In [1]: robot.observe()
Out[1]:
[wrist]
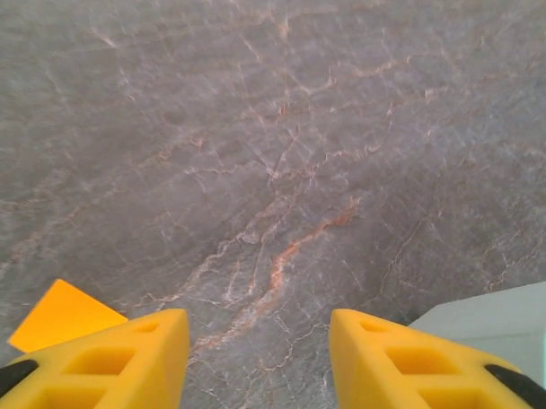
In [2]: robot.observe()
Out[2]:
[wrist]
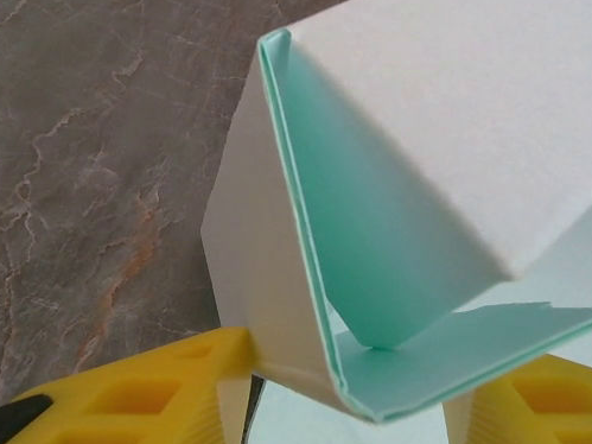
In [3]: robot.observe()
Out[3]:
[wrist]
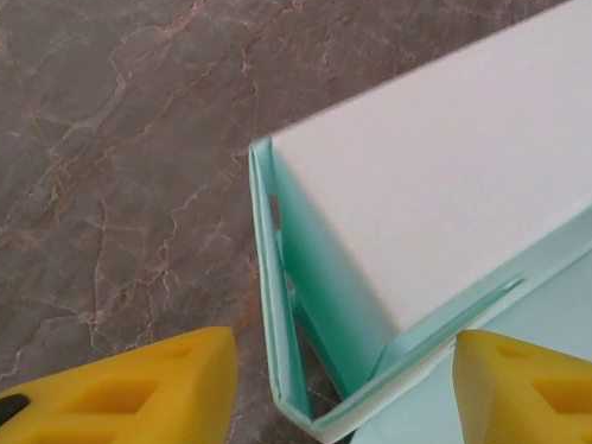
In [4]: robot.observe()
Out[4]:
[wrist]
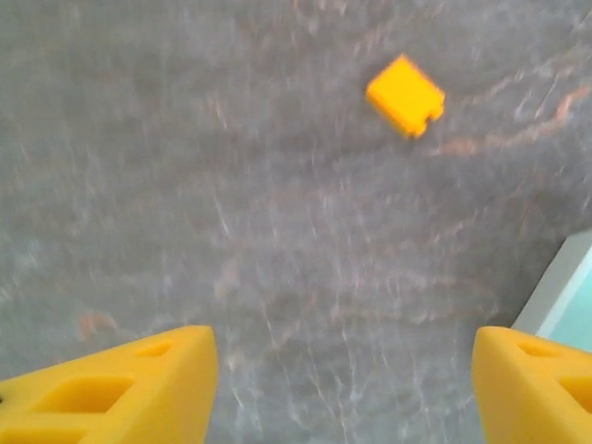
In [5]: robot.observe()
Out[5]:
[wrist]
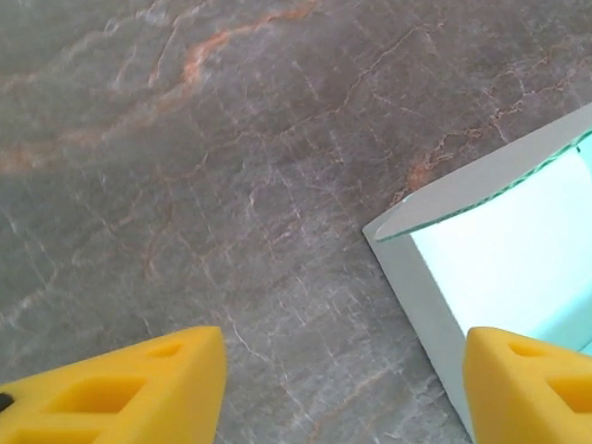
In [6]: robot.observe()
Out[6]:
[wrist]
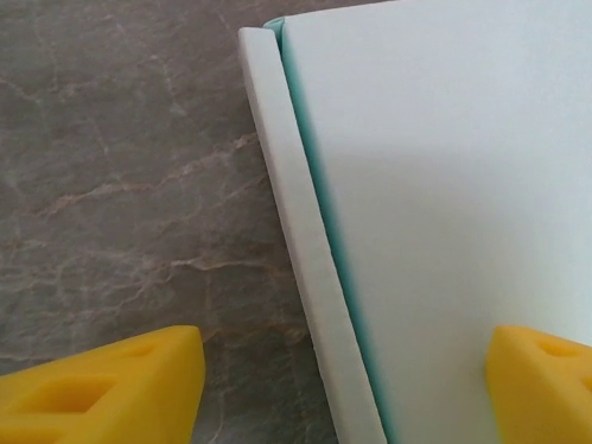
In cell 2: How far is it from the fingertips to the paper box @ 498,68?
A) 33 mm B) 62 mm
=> B
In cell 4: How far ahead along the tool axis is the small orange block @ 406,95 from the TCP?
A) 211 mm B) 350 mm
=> A
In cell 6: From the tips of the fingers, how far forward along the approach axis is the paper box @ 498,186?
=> 21 mm.
